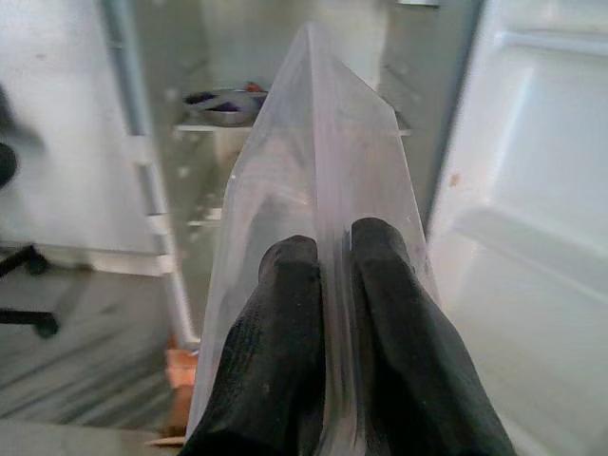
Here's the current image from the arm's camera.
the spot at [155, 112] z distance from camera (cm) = 53
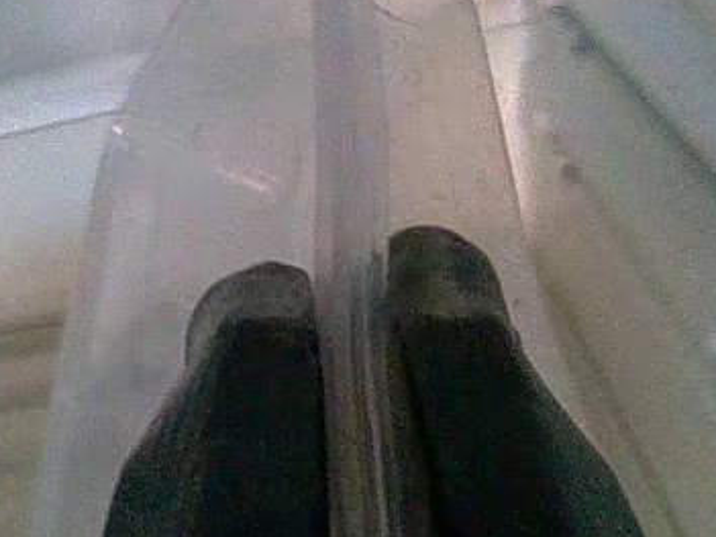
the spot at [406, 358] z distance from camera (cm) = 8
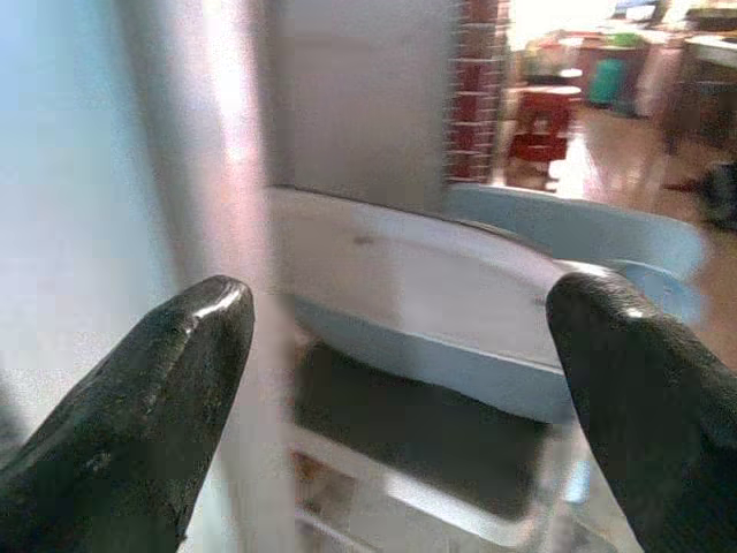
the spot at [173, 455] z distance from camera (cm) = 7
